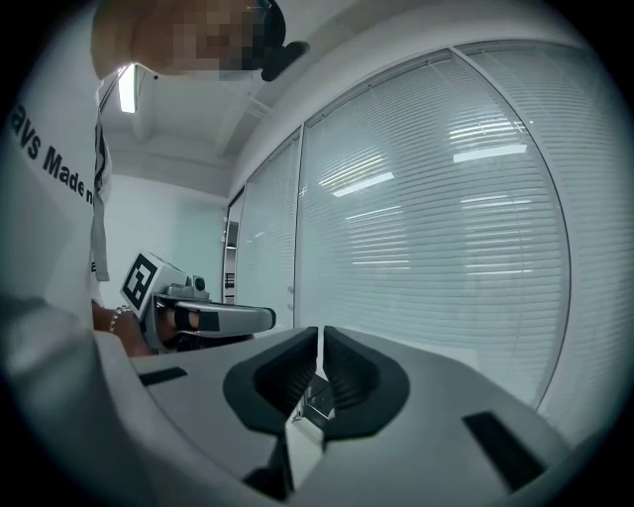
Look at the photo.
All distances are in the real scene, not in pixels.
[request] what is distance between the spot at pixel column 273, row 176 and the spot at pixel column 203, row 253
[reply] 174.1 cm
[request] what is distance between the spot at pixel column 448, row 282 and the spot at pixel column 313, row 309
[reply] 55.5 cm
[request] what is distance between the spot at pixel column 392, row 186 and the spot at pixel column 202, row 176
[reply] 292.2 cm
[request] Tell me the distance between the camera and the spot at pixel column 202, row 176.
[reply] 200.4 cm
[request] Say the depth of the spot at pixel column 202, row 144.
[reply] 196.2 cm
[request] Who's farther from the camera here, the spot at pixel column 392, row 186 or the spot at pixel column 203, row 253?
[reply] The spot at pixel column 203, row 253
